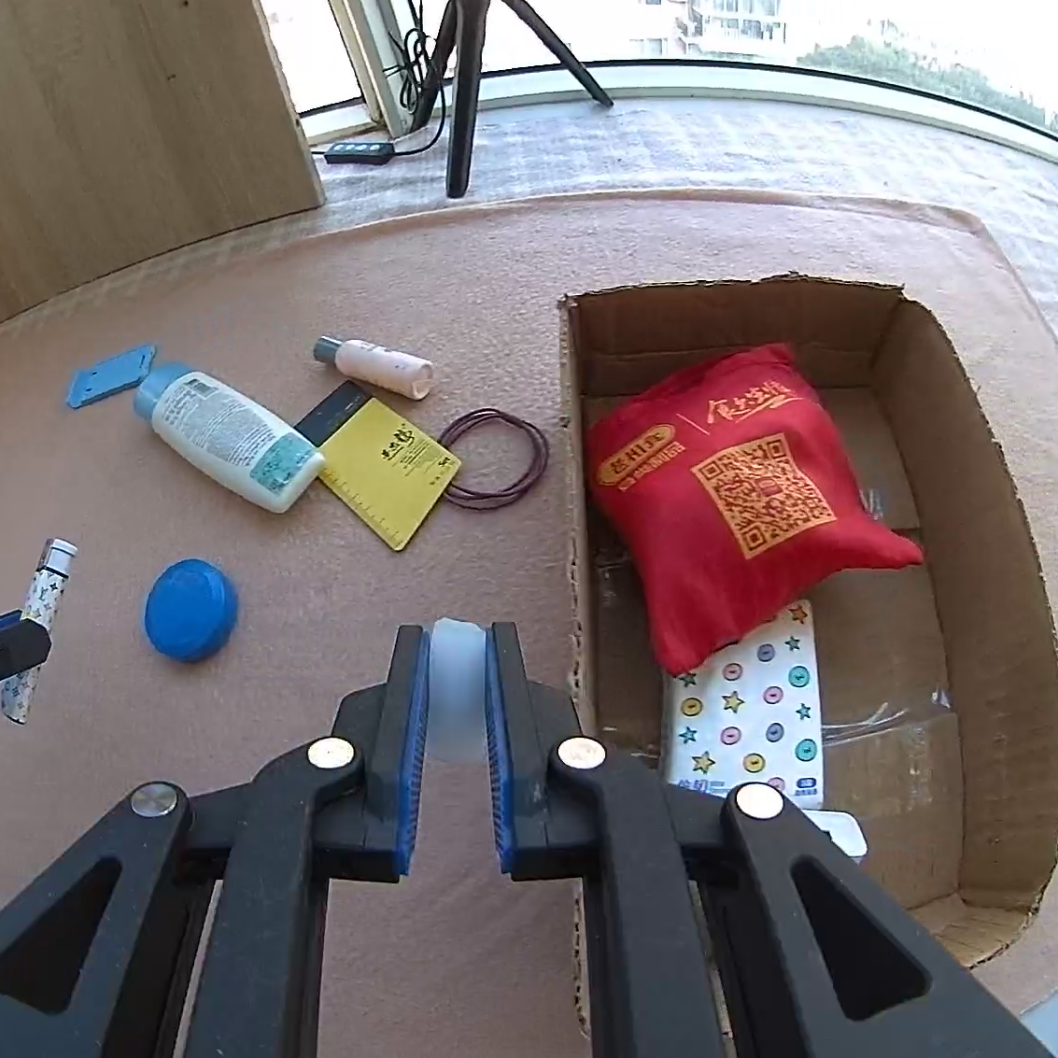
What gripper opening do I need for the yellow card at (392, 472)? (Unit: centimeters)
5 cm.
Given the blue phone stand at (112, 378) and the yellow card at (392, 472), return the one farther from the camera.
The blue phone stand.
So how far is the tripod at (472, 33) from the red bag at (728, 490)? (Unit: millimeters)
355 mm.
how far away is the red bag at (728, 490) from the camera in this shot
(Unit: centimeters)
16 cm.
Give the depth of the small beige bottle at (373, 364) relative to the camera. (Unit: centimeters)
28 cm.
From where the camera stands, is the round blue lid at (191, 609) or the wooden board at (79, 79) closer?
The round blue lid.
